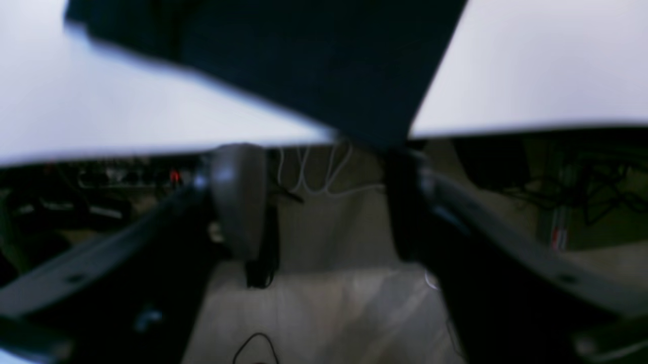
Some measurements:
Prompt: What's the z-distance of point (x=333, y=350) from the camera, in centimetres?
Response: It's about 105.6 centimeters away.

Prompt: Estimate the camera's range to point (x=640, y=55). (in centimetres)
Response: Somewhere near 16.1 centimeters.

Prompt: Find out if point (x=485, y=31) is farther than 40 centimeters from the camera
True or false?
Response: false

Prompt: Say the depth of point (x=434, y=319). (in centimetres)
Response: The camera is 106.4 centimeters from point (x=434, y=319).

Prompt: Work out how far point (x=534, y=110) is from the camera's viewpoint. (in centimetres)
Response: 16.7 centimeters or so.

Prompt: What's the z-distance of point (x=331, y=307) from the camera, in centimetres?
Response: It's 102.0 centimeters away.

